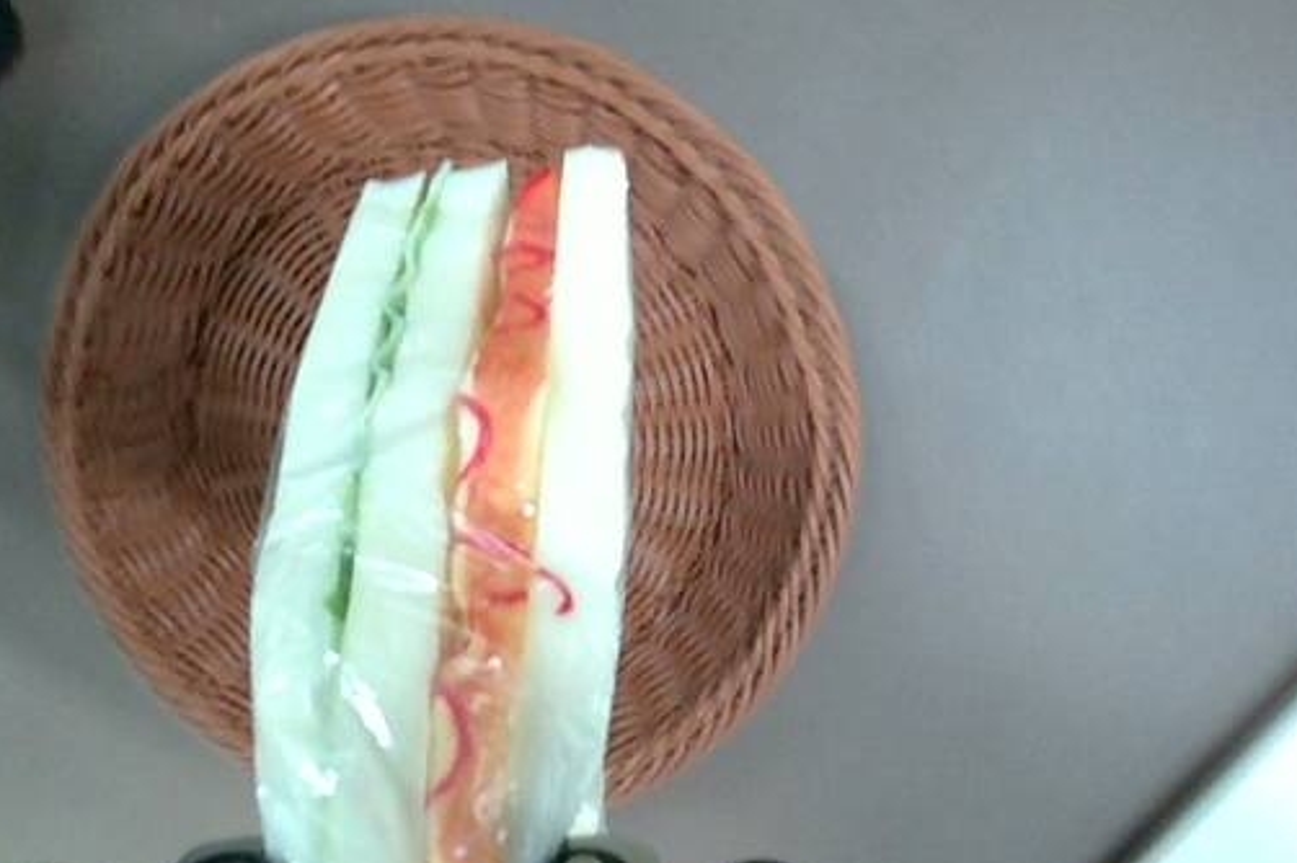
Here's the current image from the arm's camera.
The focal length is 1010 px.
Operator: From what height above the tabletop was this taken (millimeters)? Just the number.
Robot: 396
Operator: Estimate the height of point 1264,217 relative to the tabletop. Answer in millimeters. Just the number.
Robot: 0
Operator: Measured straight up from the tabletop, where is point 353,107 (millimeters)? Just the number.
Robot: 37
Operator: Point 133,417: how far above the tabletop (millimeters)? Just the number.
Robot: 36
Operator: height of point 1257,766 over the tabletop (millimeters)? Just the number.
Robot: 0
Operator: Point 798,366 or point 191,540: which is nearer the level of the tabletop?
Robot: point 191,540
